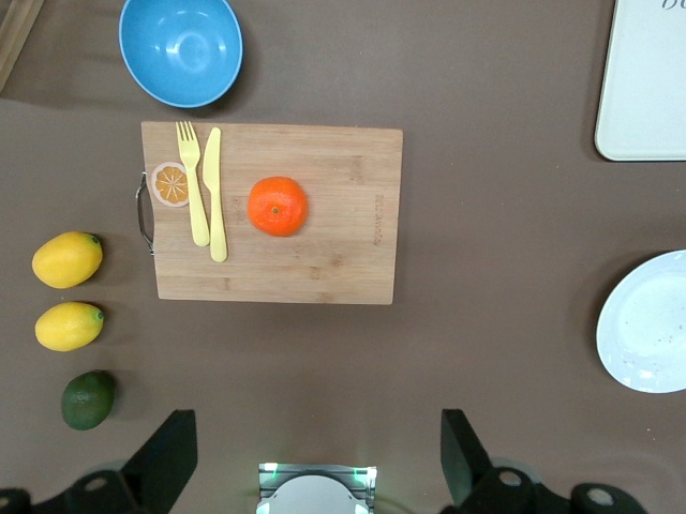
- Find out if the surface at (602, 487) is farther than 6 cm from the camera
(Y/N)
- Y
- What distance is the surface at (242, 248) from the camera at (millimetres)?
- Somewhere near 564 mm.
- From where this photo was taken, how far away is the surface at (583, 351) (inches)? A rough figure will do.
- Close to 25 in.
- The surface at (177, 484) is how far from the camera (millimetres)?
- Maybe 135 mm.
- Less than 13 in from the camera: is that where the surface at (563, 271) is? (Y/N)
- N
